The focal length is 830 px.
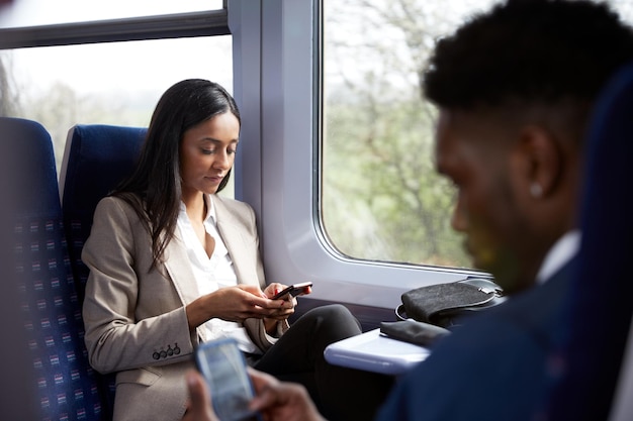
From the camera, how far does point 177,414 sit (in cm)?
231

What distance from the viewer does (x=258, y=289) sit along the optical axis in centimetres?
239

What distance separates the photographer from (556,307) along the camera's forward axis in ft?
2.61

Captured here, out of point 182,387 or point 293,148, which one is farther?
point 293,148

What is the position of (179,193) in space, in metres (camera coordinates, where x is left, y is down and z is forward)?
(0.40, -0.05, 2.46)

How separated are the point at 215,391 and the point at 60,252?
4.54 feet

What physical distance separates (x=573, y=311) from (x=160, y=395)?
174 centimetres

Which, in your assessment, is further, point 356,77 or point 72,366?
point 356,77

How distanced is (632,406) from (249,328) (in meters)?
1.86

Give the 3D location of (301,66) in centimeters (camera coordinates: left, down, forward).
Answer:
(5, -48, 278)

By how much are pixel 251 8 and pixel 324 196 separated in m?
0.68

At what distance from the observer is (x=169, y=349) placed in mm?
2301

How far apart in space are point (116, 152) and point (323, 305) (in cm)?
87

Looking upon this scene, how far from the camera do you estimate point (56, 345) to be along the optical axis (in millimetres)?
2189

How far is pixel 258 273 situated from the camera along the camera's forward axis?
282 cm

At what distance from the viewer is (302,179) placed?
283 cm

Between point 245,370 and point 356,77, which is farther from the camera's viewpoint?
point 356,77

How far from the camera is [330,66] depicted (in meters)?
2.77

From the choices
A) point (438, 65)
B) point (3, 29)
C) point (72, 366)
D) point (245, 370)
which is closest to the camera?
point (438, 65)

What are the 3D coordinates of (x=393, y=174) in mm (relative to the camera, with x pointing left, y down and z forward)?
(-246, -116, 2646)

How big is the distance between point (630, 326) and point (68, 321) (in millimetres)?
1760

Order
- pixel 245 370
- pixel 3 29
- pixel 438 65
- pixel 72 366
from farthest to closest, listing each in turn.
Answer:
pixel 3 29 > pixel 72 366 > pixel 245 370 > pixel 438 65

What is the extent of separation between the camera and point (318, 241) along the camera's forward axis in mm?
2824
